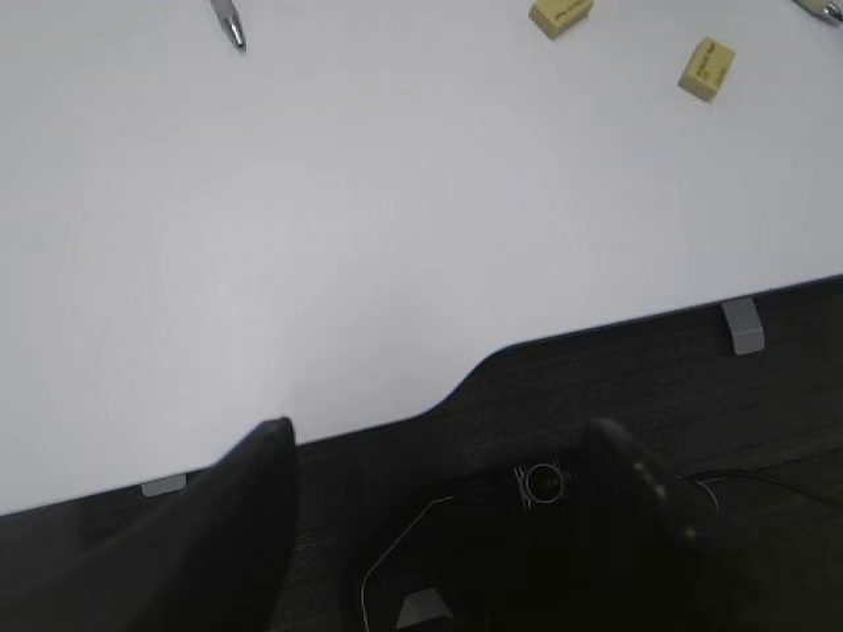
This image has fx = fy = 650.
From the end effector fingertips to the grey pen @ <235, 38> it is 30.1cm.
